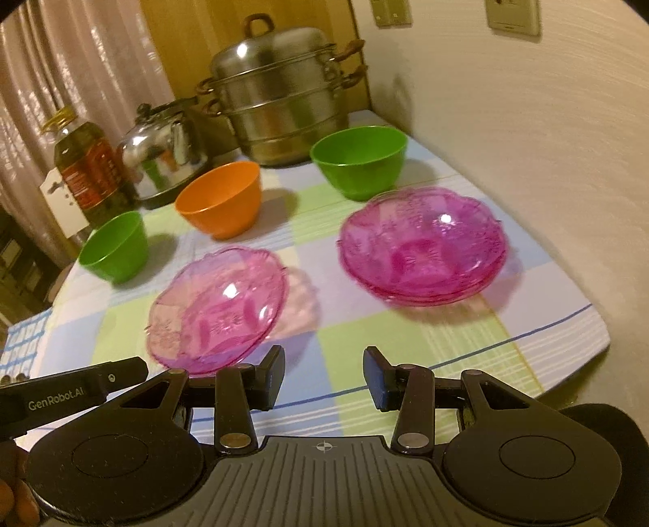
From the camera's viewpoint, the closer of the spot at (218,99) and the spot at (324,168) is the spot at (324,168).
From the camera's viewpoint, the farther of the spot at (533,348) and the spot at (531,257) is the spot at (531,257).
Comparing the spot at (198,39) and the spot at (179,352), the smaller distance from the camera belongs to the spot at (179,352).
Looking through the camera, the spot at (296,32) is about 433 millimeters away.
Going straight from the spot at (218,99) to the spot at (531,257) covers 638 millimeters.
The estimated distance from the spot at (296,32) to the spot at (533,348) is 625 millimeters.
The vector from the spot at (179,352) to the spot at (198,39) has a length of 742 millimeters.
